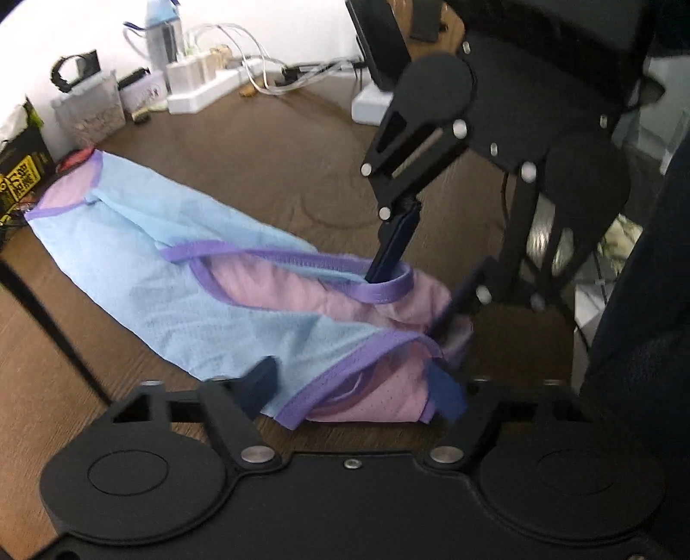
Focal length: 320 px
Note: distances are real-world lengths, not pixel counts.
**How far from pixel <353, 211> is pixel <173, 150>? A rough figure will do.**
Measured point to point, pixel <173, 150> and pixel <353, 211> are 27 cm apart.

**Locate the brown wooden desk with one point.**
<267, 142>

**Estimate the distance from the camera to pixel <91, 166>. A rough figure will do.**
Measured from the camera, pixel <91, 166> is 35 cm away.

